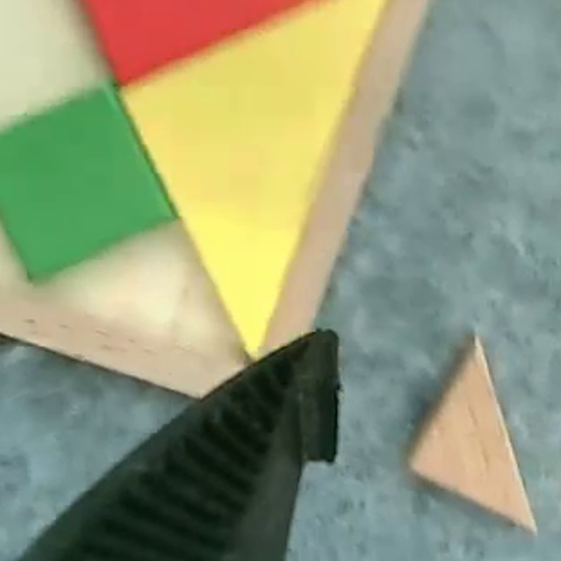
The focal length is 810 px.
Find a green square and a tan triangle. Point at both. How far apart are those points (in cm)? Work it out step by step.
Green square: pixel (67, 174), depth ≈ 18.1 cm
Tan triangle: pixel (464, 453), depth ≈ 18.6 cm
Difference in the image plane ≈ 10.9 cm
Depth difference = 18.6 - 18.1 = 0.5 cm
Total distance = √(difference in the image plane² + depth difference²) = √(10.9² + 0.5²) = 10.9 cm
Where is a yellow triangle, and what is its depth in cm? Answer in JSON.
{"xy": [239, 119], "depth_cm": 18.5}
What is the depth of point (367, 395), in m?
0.194
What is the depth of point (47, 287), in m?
0.186
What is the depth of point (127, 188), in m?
0.182
